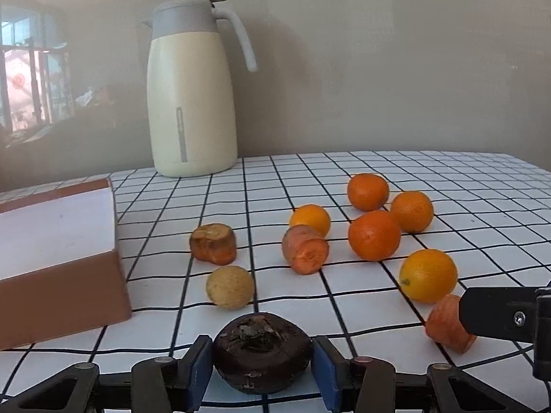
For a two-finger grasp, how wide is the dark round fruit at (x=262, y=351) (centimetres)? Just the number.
3.5

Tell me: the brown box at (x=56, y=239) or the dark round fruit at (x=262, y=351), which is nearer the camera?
dark round fruit

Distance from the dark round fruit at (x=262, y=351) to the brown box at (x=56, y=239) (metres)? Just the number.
0.284

